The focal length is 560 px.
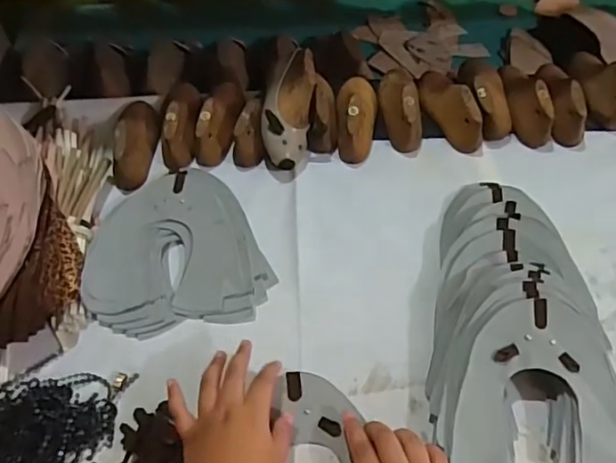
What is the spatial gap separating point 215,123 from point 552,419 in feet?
1.565

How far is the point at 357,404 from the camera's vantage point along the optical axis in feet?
1.690

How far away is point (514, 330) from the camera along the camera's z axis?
499 mm

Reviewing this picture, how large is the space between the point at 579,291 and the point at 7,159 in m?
0.584

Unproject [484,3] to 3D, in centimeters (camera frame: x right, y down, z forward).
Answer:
(35.1, -45.4, 111.1)

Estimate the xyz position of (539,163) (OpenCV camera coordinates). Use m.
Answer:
(0.285, -0.084, 0.689)

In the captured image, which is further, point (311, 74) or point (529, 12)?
point (529, 12)

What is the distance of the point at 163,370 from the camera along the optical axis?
538mm

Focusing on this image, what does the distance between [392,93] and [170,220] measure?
12.51 inches

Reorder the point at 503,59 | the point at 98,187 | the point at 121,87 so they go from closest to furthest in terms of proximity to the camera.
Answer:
the point at 98,187, the point at 121,87, the point at 503,59

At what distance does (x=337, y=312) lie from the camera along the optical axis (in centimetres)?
57.4

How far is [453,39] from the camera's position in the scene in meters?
1.033

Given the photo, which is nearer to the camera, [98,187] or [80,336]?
[80,336]

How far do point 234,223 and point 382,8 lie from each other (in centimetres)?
68.2

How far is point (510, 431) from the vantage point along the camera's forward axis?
487 mm

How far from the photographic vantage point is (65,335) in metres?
0.559

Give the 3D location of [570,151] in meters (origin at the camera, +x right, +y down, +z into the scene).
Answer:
(0.326, -0.099, 0.696)

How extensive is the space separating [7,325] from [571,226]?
0.596m

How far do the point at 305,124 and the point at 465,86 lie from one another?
0.198 metres

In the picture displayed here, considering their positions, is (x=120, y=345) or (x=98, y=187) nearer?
(x=120, y=345)

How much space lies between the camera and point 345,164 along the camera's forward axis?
27.11 inches

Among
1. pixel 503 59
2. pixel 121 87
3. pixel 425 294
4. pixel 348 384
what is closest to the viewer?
pixel 348 384

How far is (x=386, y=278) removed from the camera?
59.6 centimetres
